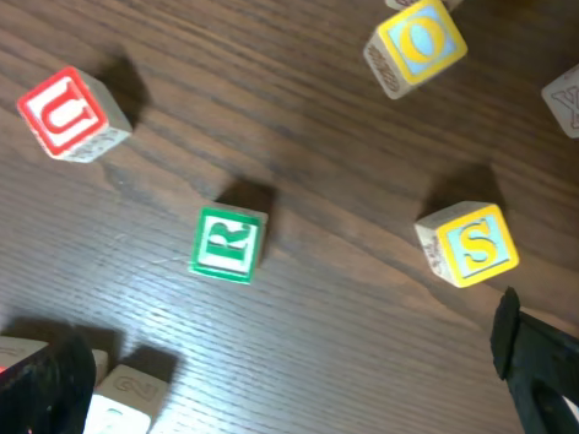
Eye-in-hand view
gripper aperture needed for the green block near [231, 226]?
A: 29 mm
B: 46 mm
A

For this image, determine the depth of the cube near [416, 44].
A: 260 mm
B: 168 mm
B

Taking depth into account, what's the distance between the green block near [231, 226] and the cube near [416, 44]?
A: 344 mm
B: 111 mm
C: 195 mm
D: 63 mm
B

